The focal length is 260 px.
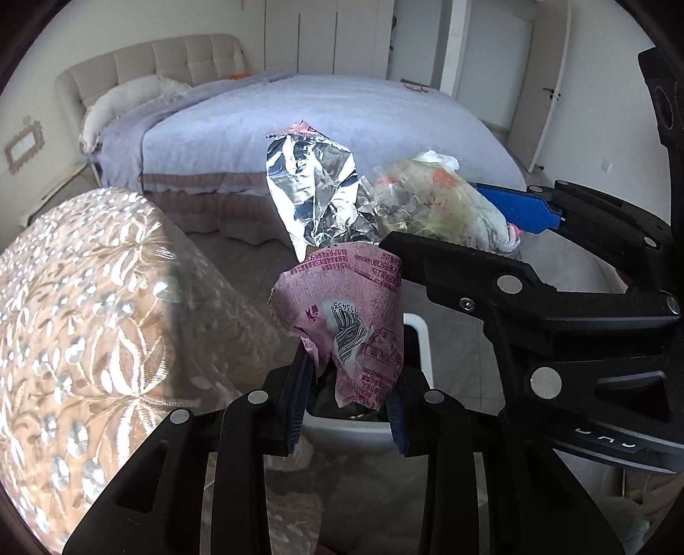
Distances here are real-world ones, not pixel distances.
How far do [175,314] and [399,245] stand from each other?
141mm

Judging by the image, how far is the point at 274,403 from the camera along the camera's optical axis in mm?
73

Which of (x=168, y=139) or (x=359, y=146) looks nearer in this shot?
(x=359, y=146)

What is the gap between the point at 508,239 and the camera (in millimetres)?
84

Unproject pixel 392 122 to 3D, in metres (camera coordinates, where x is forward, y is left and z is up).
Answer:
(0.597, -0.130, 0.436)

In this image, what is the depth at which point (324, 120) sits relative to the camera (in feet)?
1.946

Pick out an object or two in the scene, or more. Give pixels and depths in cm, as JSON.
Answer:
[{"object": "pink snack wrapper", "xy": [346, 316], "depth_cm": 8.3}, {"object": "white trash bin", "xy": [421, 337], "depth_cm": 41.7}]

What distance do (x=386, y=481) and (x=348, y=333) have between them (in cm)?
59.2

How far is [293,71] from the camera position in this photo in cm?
230.7

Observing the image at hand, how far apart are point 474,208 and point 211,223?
103.9cm

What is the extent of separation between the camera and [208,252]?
92.9 centimetres

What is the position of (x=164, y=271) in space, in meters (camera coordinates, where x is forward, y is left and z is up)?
(0.158, 0.128, 0.010)

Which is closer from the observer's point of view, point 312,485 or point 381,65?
point 312,485

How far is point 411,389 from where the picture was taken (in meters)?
0.075

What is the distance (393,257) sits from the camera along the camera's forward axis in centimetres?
7.7

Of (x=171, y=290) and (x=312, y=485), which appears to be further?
(x=312, y=485)

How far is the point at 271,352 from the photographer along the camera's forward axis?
407 mm

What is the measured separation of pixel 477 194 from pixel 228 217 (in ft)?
3.111
